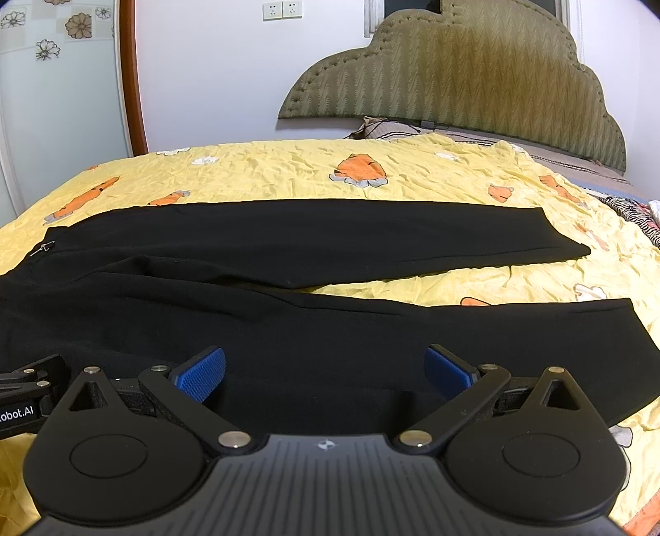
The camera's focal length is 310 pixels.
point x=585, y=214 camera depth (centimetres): 48.3
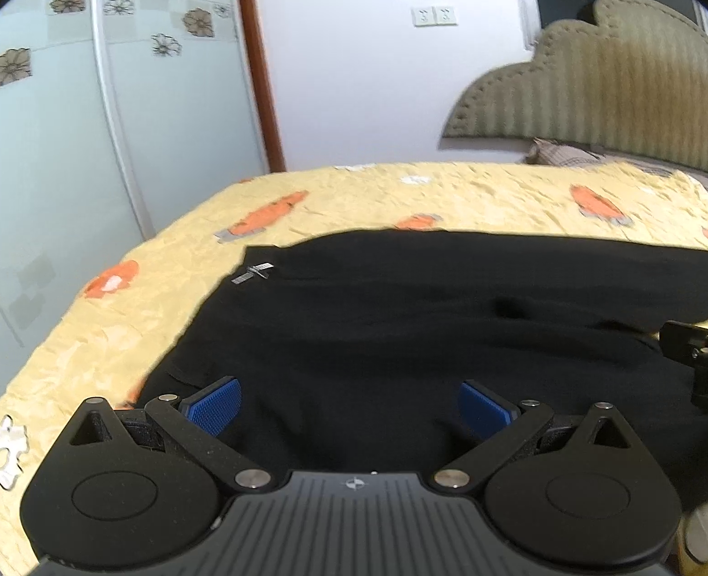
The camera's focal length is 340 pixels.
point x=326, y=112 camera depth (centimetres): 131.6
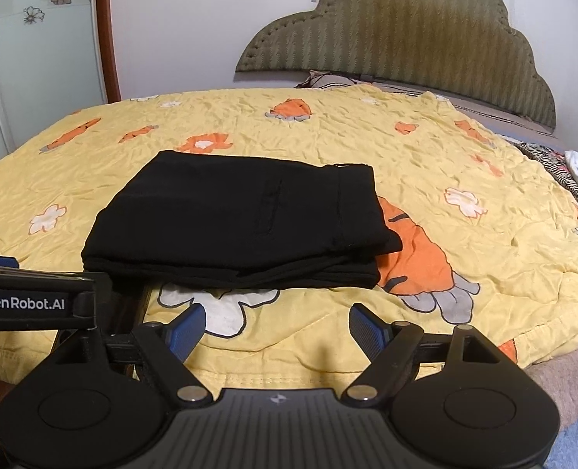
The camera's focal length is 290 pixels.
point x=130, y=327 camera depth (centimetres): 18.5
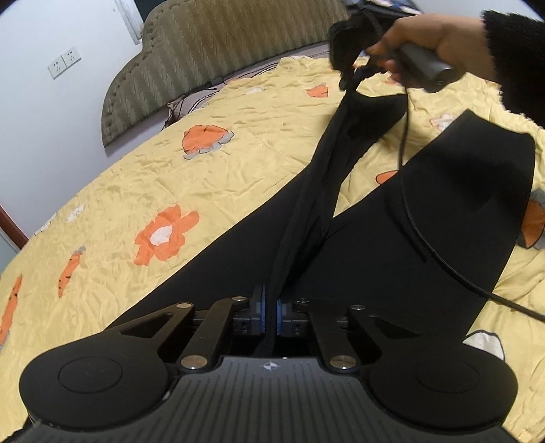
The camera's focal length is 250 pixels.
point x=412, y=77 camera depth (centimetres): 17.2
